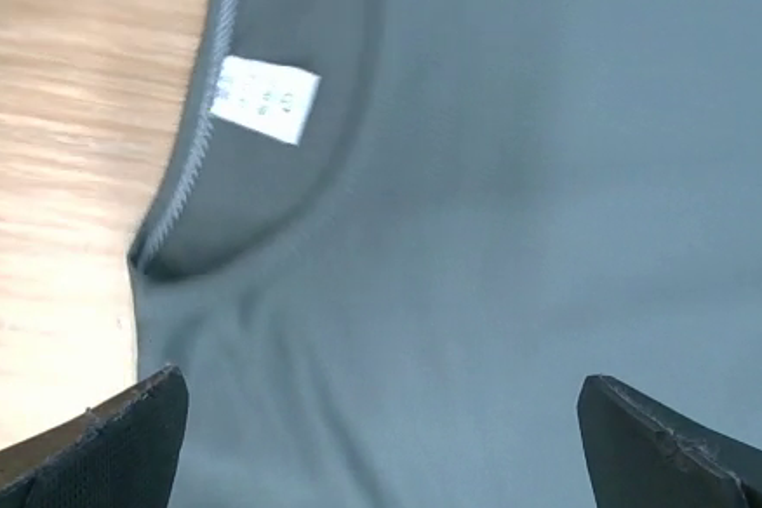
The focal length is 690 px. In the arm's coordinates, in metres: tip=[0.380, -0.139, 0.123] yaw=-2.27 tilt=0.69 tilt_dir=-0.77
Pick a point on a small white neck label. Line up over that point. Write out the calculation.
Small white neck label: at (267, 100)
Spot straight below the gripper: (372, 298)
Error right in the picture ≈ -0.038 m
Error up in the picture ≈ 0.073 m
Picture right, in the arm's axes = (cos(yaw), sin(yaw)) = (cos(-2.27), sin(-2.27)) = (-0.644, -0.765)
Picture up, in the arm's axes = (-sin(yaw), cos(yaw)) = (0.765, -0.644)
Move = error right × picture right + error up × picture up = -0.038 × (-0.644, -0.765) + 0.073 × (0.765, -0.644) = (0.080, -0.018) m
Goal = tip + move = (0.380, -0.139) + (0.080, -0.018) = (0.460, -0.157) m
Distance to move = √(0.080² + (-0.018)²) = 0.082 m
Already lined up (within 0.02 m)? 0.082 ≥ 0.02, so no
